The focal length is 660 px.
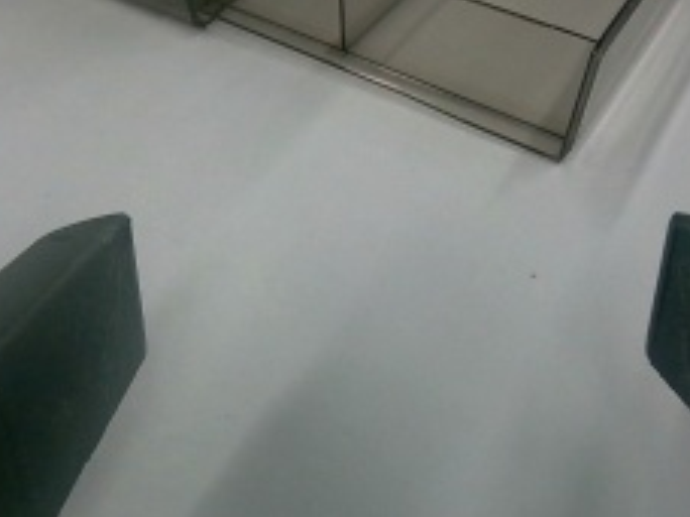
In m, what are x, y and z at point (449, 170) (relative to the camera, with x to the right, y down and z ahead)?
(0.025, -0.021, 0.154)

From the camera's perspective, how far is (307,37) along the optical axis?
18.5 centimetres

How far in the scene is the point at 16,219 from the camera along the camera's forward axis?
155mm

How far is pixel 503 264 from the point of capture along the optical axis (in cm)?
13.7

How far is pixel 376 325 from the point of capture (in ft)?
0.427

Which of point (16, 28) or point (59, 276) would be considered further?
point (16, 28)

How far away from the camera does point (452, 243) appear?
0.141 m

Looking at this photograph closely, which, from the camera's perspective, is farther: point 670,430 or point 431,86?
point 431,86

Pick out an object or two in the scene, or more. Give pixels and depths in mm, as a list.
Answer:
- drawer (440, 4): 148 mm

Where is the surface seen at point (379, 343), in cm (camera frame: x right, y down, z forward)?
(0.7, 1.6, 12.8)

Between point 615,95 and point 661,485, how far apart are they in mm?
100

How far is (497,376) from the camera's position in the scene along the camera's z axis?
122mm

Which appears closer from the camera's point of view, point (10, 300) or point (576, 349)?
point (10, 300)

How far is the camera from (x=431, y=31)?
0.156 metres

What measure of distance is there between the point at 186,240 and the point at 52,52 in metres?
0.089

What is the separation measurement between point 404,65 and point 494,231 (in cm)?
5.6

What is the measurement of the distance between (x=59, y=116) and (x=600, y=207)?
139mm

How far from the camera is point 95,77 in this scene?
0.185 metres
